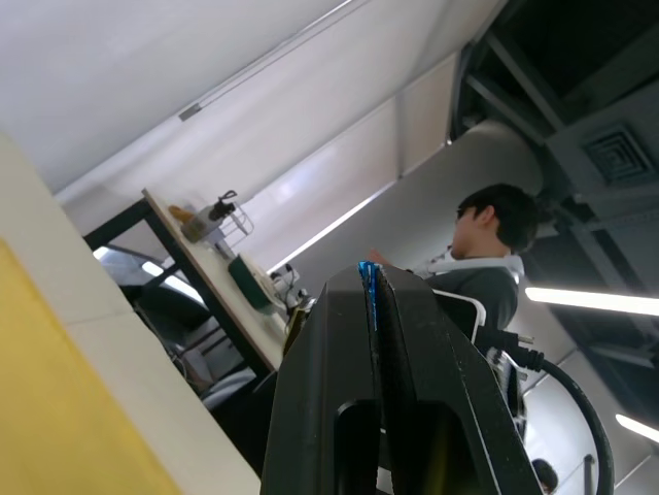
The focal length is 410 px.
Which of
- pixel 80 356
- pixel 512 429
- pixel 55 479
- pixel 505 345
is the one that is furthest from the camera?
pixel 80 356

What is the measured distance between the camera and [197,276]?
1.26 m

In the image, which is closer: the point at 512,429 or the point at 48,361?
the point at 512,429

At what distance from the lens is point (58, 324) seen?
1.320 ft

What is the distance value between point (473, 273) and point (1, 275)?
0.92 meters

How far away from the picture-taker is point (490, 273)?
1.00m

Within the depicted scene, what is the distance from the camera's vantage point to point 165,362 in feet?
2.09

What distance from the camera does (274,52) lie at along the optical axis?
137.4 centimetres

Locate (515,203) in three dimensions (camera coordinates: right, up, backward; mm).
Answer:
(515, 115, -1126)

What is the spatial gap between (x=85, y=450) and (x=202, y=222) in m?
1.10

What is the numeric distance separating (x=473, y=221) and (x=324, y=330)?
1.18m

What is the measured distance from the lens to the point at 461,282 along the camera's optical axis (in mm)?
1009

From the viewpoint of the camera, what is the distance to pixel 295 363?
0.223 feet

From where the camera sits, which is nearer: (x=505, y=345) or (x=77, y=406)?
(x=505, y=345)

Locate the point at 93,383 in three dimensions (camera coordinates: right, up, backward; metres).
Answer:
(-0.236, -0.137, -0.399)

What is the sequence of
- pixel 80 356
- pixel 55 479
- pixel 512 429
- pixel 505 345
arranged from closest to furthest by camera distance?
pixel 512 429
pixel 505 345
pixel 55 479
pixel 80 356

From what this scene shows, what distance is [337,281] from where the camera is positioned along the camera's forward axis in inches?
3.38

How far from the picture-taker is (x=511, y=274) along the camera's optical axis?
1.01 meters

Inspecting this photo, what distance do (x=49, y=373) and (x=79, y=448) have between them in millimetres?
74

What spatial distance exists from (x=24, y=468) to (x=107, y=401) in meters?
0.14

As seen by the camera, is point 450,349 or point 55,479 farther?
point 55,479

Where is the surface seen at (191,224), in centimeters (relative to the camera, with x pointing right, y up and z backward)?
(-47.1, 7.0, -137.2)

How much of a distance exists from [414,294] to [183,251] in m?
1.27
